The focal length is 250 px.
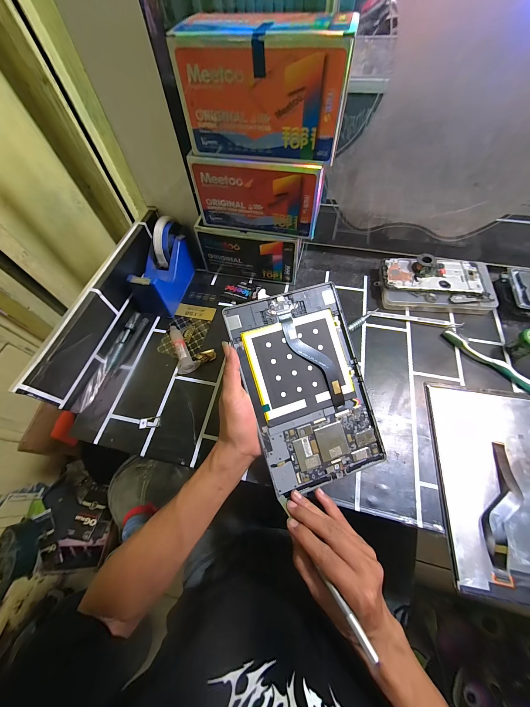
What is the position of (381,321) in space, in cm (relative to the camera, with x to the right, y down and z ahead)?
(19.6, -5.3, 41.7)

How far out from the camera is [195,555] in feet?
1.556

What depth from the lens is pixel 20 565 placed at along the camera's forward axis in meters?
0.765

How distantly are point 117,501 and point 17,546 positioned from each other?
412 mm

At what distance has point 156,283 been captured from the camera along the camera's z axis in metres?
0.386

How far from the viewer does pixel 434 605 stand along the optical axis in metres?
0.828

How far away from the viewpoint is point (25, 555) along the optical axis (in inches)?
30.27

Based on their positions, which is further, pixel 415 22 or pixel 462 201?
pixel 462 201

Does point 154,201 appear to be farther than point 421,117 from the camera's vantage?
Yes

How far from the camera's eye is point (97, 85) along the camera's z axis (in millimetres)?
315

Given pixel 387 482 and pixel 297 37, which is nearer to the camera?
pixel 297 37

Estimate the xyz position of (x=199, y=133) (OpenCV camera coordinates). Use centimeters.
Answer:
(-7.9, -26.4, 29.8)

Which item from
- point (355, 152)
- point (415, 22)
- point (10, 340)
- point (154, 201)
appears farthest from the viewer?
point (10, 340)

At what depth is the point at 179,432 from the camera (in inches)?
13.63

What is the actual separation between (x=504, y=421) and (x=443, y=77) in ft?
1.391

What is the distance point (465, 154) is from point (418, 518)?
1.533ft

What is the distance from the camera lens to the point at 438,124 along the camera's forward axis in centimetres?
30.8

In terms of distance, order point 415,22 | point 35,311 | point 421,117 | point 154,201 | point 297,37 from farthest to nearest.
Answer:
point 35,311 → point 154,201 → point 421,117 → point 415,22 → point 297,37

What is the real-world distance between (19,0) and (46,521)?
1.249 m

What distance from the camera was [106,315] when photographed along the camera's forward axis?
0.381 m

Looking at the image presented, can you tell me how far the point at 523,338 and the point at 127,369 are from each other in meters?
0.590

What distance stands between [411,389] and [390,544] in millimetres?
391

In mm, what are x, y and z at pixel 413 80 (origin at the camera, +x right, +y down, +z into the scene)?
(172, -315, 287)
